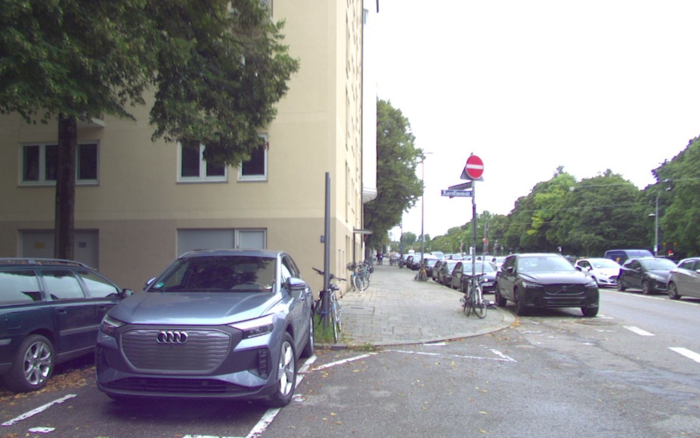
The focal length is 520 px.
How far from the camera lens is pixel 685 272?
18879mm

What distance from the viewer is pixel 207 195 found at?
15.4 meters

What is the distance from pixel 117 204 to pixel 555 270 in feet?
42.3

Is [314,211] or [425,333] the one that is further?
[314,211]

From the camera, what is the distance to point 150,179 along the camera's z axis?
51.0 ft

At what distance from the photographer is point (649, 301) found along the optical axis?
59.6ft

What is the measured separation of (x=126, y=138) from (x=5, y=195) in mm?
4600

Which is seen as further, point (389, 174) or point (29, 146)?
point (389, 174)

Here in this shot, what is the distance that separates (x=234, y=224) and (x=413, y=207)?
4414 cm

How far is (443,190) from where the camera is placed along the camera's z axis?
43.5ft

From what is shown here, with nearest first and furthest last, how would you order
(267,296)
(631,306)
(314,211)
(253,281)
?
(267,296) < (253,281) < (314,211) < (631,306)

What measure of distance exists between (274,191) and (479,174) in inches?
227

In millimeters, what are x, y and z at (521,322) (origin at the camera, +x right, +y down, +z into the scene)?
(3909, 2329, 12310)

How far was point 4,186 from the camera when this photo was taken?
15.8 metres

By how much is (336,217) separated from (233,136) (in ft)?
20.8

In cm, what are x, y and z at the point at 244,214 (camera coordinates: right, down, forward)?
(-319, -13, 1530)

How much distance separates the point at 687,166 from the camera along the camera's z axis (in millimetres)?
73994

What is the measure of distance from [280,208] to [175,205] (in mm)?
3321

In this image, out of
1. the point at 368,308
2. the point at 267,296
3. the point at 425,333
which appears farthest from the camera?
the point at 368,308

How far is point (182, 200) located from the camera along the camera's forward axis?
15.5 metres

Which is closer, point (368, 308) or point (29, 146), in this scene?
point (368, 308)

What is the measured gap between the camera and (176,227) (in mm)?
15400

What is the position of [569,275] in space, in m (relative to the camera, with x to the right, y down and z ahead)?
(5.40, 1.38, 13.50)
